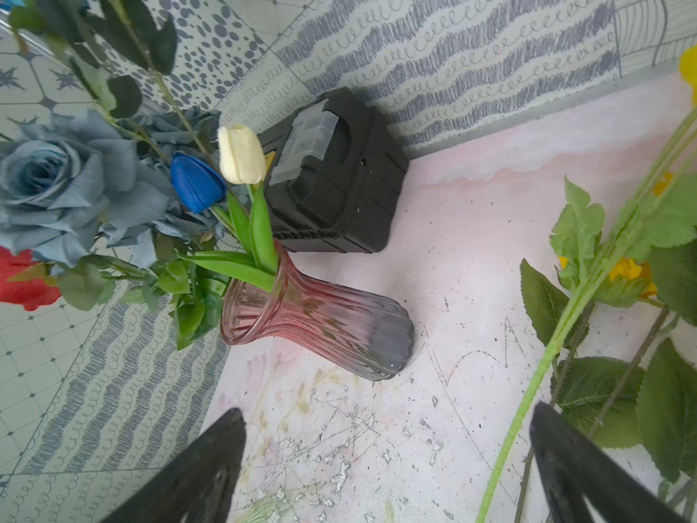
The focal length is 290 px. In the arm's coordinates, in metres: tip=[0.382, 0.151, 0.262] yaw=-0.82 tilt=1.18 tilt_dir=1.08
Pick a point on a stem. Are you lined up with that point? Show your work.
Stem: at (601, 418)
Going straight down, the gripper lands at: (557, 456)
Gap right in the picture ≈ 0.044 m
Gap up in the picture ≈ 0.021 m
Picture right, in the arm's axes = (cos(yaw), sin(yaw)) = (cos(-0.82), sin(-0.82)) = (0.682, -0.731)
Picture up, in the arm's axes = (-sin(yaw), cos(yaw)) = (0.731, 0.682)
Move = gap right × picture right + gap up × picture up = 0.044 × (0.682, -0.731) + 0.021 × (0.731, 0.682) = (0.045, -0.018) m
Goal = tip + move = (0.382, 0.151) + (0.045, -0.018) = (0.427, 0.133) m
Length of the move = √(0.045² + (-0.018)²) = 0.048 m
Lined up (within 0.02 m)? 0.048 ≥ 0.02, so no
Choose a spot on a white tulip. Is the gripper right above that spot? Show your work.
White tulip: at (241, 155)
Going straight down, the gripper lands at: (557, 456)
Gap right in the picture ≈ -0.116 m
Gap up in the picture ≈ 0.178 m
Picture right, in the arm's axes = (cos(yaw), sin(yaw)) = (cos(-0.82), sin(-0.82)) = (0.682, -0.731)
Picture up, in the arm's axes = (-sin(yaw), cos(yaw)) = (0.731, 0.682)
Move = gap right × picture right + gap up × picture up = -0.116 × (0.682, -0.731) + 0.178 × (0.731, 0.682) = (0.051, 0.206) m
Goal = tip + move = (0.382, 0.151) + (0.051, 0.206) = (0.433, 0.357) m
Length of the move = √(0.051² + 0.206²) = 0.212 m
Lined up (within 0.02 m)? 0.212 ≥ 0.02, so no
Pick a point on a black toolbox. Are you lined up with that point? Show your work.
Black toolbox: at (333, 208)
Going straight down, the gripper lands at: (557, 456)
Gap right in the picture ≈ -0.179 m
Gap up in the picture ≈ 0.274 m
Picture right, in the arm's axes = (cos(yaw), sin(yaw)) = (cos(-0.82), sin(-0.82)) = (0.682, -0.731)
Picture up, in the arm's axes = (-sin(yaw), cos(yaw)) = (0.731, 0.682)
Move = gap right × picture right + gap up × picture up = -0.179 × (0.682, -0.731) + 0.274 × (0.731, 0.682) = (0.078, 0.318) m
Goal = tip + move = (0.382, 0.151) + (0.078, 0.318) = (0.460, 0.469) m
Length of the move = √(0.078² + 0.318²) = 0.327 m
Lined up (within 0.02 m)? 0.327 ≥ 0.02, so no
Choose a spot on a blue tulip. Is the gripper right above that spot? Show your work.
Blue tulip: at (197, 182)
Going straight down, the gripper lands at: (557, 456)
Gap right in the picture ≈ -0.153 m
Gap up in the picture ≈ 0.165 m
Picture right, in the arm's axes = (cos(yaw), sin(yaw)) = (cos(-0.82), sin(-0.82)) = (0.682, -0.731)
Picture up, in the arm's axes = (-sin(yaw), cos(yaw)) = (0.731, 0.682)
Move = gap right × picture right + gap up × picture up = -0.153 × (0.682, -0.731) + 0.165 × (0.731, 0.682) = (0.016, 0.224) m
Goal = tip + move = (0.382, 0.151) + (0.016, 0.224) = (0.398, 0.375) m
Length of the move = √(0.016² + 0.224²) = 0.225 m
Lined up (within 0.02 m)? 0.225 ≥ 0.02, so no
